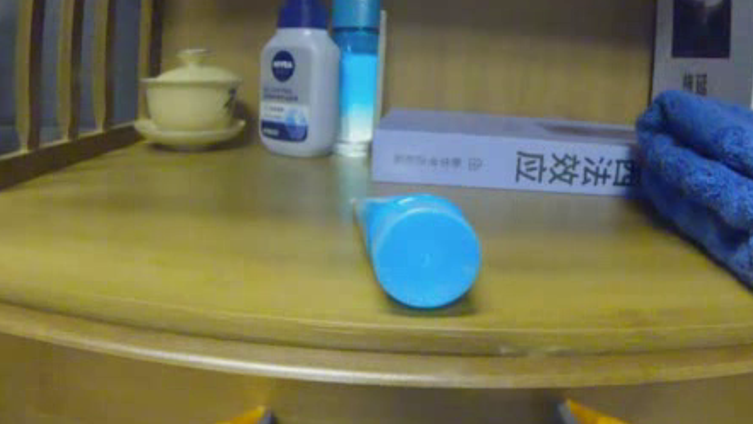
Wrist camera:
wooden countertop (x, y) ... 135,246
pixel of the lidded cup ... 189,97
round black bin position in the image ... Round black bin not visible.
